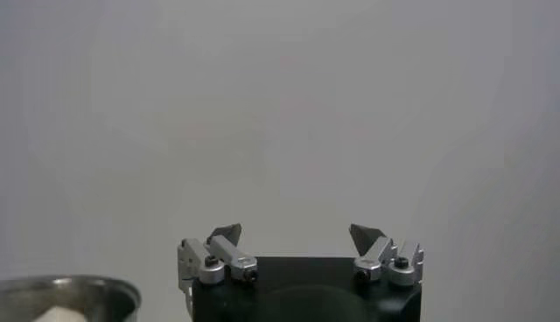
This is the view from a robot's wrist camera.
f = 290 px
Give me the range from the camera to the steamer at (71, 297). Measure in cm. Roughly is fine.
42 cm
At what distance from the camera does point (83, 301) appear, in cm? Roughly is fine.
41 cm
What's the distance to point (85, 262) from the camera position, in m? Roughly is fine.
0.62 m
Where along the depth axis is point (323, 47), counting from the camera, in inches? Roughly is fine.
22 in
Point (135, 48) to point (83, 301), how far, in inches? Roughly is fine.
21 in
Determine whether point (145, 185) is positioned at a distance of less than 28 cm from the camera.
No
